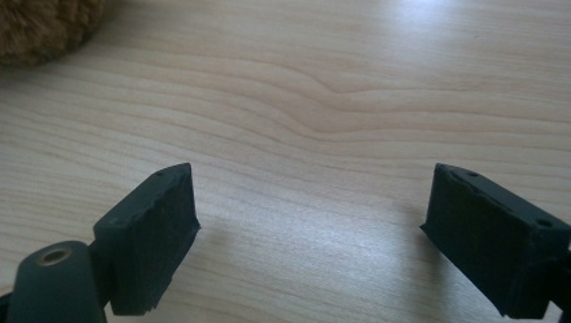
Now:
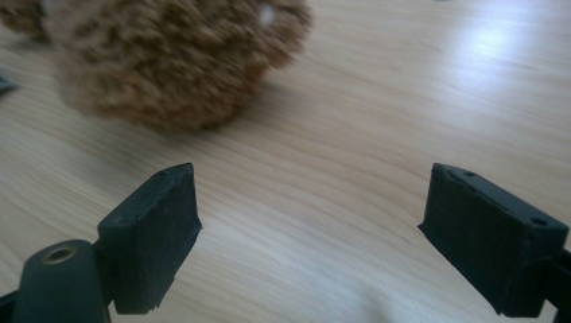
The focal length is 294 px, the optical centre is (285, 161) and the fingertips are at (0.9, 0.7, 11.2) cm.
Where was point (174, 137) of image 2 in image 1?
[8, 76]
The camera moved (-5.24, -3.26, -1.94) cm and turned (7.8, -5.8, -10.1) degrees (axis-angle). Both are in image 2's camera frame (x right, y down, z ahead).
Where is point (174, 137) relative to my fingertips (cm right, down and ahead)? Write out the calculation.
In image 1: (8, 76)
Lens distortion: small
With the camera's turn undone = (8, 76) rotated by (-7.8, 5.8, 10.1) degrees = (81, 84)
Shift in x = 81 - 174 = -93 px
Pixels from centre = 81 - 285 = -204 px
Depth = (focal length × move right - pixels from centre × move ahead) / shift = (294 × (-5.24) - (-204) × (-1.94)) / (-93) = (-1540.56 - 395.76) / (-93) = -1936.32 / (-93) = 20.8 cm
Right of the camera = (x - centre x) × depth / focal length = (174 - 285) × 20.8 / 294 = -7.9 cm
Down from the camera = (y - centre y) × depth / focal length = (137 - 161) × 20.8 / 294 = -1.7 cm
From the fingertips = (right, down, depth) - fingertips = (-7.9, -1.7, 20.8) - (0.9, 0.7, 11.2) = (-8.8, -2.4, 9.6) cm
Between the fingers? no
